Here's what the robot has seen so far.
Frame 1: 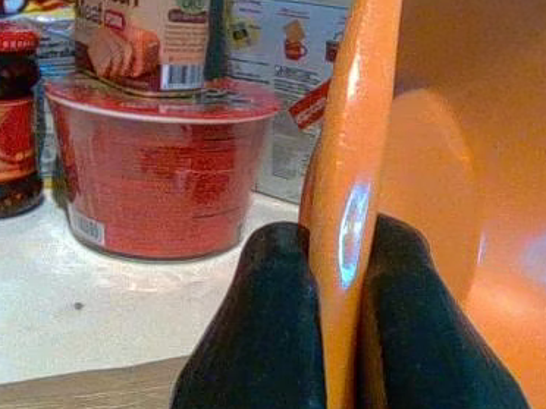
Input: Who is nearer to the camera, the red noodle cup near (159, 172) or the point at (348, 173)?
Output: point at (348, 173)
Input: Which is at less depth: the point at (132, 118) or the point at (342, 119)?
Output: point at (342, 119)
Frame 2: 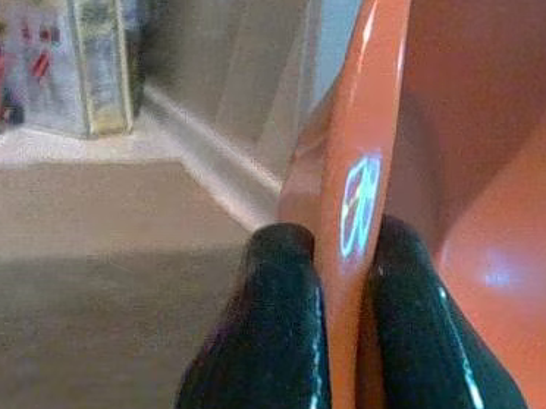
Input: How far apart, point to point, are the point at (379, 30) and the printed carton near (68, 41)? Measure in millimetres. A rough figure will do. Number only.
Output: 632
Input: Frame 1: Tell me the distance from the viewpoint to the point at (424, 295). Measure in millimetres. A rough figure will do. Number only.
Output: 70
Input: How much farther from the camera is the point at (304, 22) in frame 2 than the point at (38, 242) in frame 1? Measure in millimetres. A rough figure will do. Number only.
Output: 90
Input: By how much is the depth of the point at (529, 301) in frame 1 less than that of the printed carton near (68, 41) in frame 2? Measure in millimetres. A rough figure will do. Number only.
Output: 439
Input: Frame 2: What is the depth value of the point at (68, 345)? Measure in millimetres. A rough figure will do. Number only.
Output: 413
